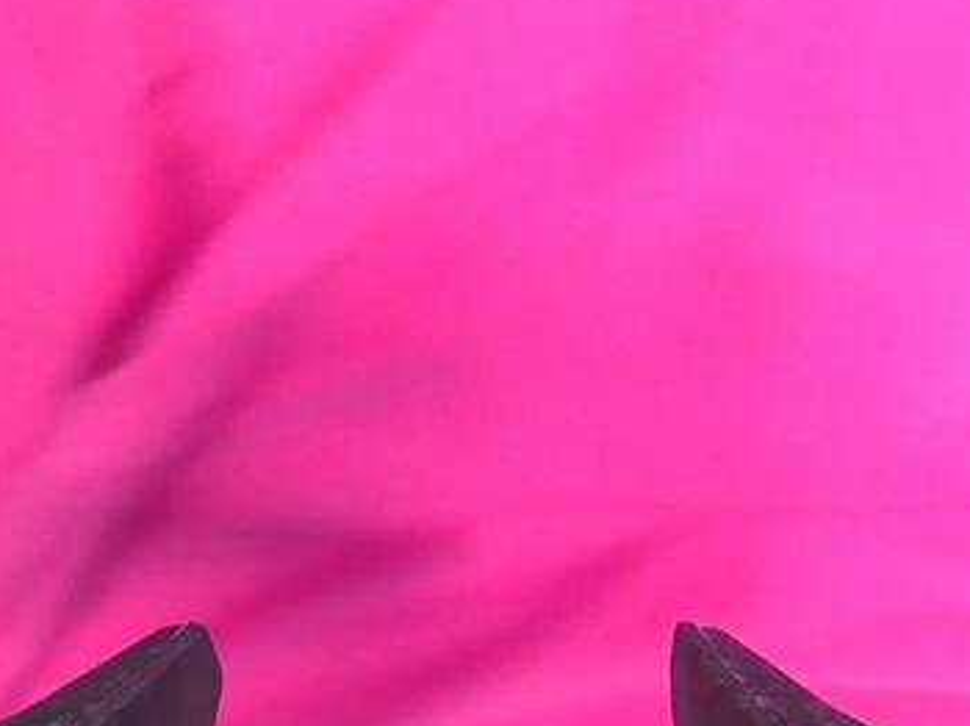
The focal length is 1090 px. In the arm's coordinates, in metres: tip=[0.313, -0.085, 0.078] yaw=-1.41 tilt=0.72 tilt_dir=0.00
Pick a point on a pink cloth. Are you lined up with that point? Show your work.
Pink cloth: at (486, 264)
Spot straight below the gripper: (406, 550)
Offset right in the image ~ 0.016 m
Offset up in the image ~ 0.055 m
Image right, in the arm's axes = (cos(yaw), sin(yaw)) = (cos(-1.41), sin(-1.41)) = (0.160, -0.987)
Image up, in the arm's axes = (-sin(yaw), cos(yaw)) = (0.987, 0.160)
Move = offset right * image right + offset up * image up = 0.016 * (0.160, -0.987) + 0.055 * (0.987, 0.160) = (0.057, -0.007) m
New position = tip + move = (0.313, -0.085) + (0.057, -0.007) = (0.370, -0.092) m
Length of the move = sqrt(0.057**2 + (-0.007)**2) = 0.057 m
Lined up (within 0.02 m)? 0.057 >= 0.02, so no
